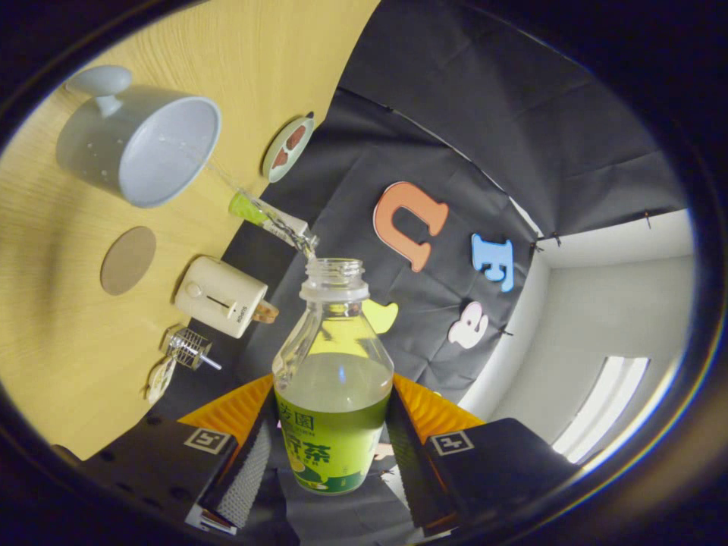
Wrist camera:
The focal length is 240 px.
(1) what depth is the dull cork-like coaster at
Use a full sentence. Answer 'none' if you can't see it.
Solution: The estimated depth of the dull cork-like coaster from the camera is 8.6 inches.
